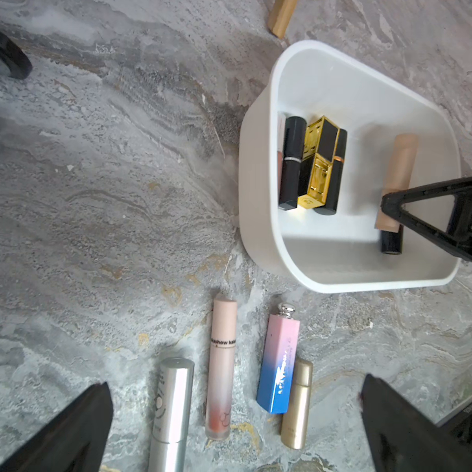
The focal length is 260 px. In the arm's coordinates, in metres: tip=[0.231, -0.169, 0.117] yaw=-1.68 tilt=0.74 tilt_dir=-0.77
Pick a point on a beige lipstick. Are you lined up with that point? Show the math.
Beige lipstick: at (399, 172)
Where the gripper would land if lowered vertically: (163, 331)
Error right in the picture: about 0.209 m
Error up in the picture: about 0.124 m
Picture right, in the arm's axes = (cos(yaw), sin(yaw)) = (cos(-1.68), sin(-1.68)) = (-0.109, -0.994)
Picture up, in the arm's axes = (-sin(yaw), cos(yaw)) = (0.994, -0.109)
Move = error right * picture right + error up * picture up = 0.209 * (-0.109, -0.994) + 0.124 * (0.994, -0.109) = (0.100, -0.221) m
New position = tip + move = (0.231, -0.169) + (0.100, -0.221) = (0.331, -0.390) m
Length of the move = sqrt(0.100^2 + (-0.221)^2) = 0.243 m
Lined up (within 0.02 m)? 0.243 >= 0.02, so no
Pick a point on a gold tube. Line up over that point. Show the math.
Gold tube: at (298, 404)
Where the gripper would land if lowered vertically: (163, 331)
Error right in the picture: about 0.110 m
Error up in the picture: about -0.066 m
Picture right, in the arm's axes = (cos(yaw), sin(yaw)) = (cos(-1.68), sin(-1.68)) = (-0.109, -0.994)
Picture up, in the arm's axes = (-sin(yaw), cos(yaw)) = (0.994, -0.109)
Move = error right * picture right + error up * picture up = 0.110 * (-0.109, -0.994) + (-0.066) * (0.994, -0.109) = (-0.078, -0.102) m
New position = tip + move = (0.231, -0.169) + (-0.078, -0.102) = (0.153, -0.271) m
Length of the move = sqrt((-0.078)^2 + (-0.102)^2) = 0.128 m
Lined up before moving (within 0.02 m)? 0.128 >= 0.02, so no
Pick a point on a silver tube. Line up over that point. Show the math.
Silver tube: at (171, 409)
Where the gripper would land if lowered vertically: (163, 331)
Error right in the picture: about 0.002 m
Error up in the picture: about -0.042 m
Picture right, in the arm's axes = (cos(yaw), sin(yaw)) = (cos(-1.68), sin(-1.68)) = (-0.109, -0.994)
Picture up, in the arm's axes = (-sin(yaw), cos(yaw)) = (0.994, -0.109)
Move = error right * picture right + error up * picture up = 0.002 * (-0.109, -0.994) + (-0.042) * (0.994, -0.109) = (-0.042, 0.003) m
New position = tip + move = (0.231, -0.169) + (-0.042, 0.003) = (0.189, -0.166) m
Length of the move = sqrt((-0.042)^2 + 0.003^2) = 0.042 m
Lined up before moving (within 0.02 m)? 0.042 >= 0.02, so no
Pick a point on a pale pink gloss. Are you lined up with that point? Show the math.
Pale pink gloss: at (222, 367)
Where the gripper would land if lowered vertically: (163, 331)
Error right in the picture: about 0.039 m
Error up in the picture: about -0.026 m
Picture right, in the arm's axes = (cos(yaw), sin(yaw)) = (cos(-1.68), sin(-1.68)) = (-0.109, -0.994)
Picture up, in the arm's axes = (-sin(yaw), cos(yaw)) = (0.994, -0.109)
Move = error right * picture right + error up * picture up = 0.039 * (-0.109, -0.994) + (-0.026) * (0.994, -0.109) = (-0.030, -0.036) m
New position = tip + move = (0.231, -0.169) + (-0.030, -0.036) = (0.201, -0.205) m
Length of the move = sqrt((-0.030)^2 + (-0.036)^2) = 0.047 m
Lined up (within 0.02 m)? 0.047 >= 0.02, so no
